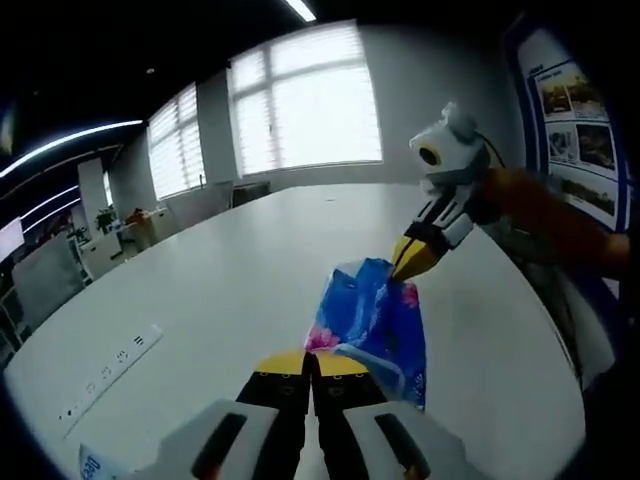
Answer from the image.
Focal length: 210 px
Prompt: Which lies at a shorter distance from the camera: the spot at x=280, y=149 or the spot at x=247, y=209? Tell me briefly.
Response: It looks like the spot at x=247, y=209 is nearer.

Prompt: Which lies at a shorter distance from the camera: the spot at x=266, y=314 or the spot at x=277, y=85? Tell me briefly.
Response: It looks like the spot at x=266, y=314 is nearer.

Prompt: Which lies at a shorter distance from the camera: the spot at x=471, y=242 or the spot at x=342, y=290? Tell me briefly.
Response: It looks like the spot at x=342, y=290 is nearer.

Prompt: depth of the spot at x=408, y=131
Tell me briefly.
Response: It's about 63.1 inches away.

